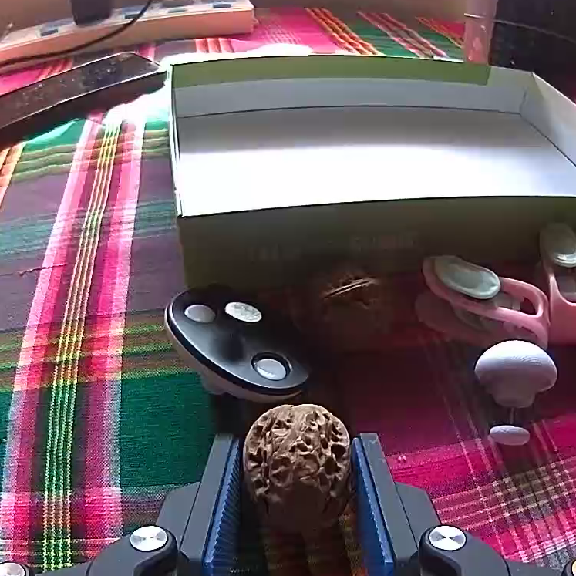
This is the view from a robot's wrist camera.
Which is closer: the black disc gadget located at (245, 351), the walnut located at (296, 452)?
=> That's the walnut.
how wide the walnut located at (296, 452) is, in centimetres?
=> Roughly 2.5 cm.
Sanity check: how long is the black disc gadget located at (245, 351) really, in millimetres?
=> Somewhere around 44 mm.
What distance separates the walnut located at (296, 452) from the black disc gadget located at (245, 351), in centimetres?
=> approx 3.6 cm
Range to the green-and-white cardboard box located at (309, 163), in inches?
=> Close to 8.6 in.
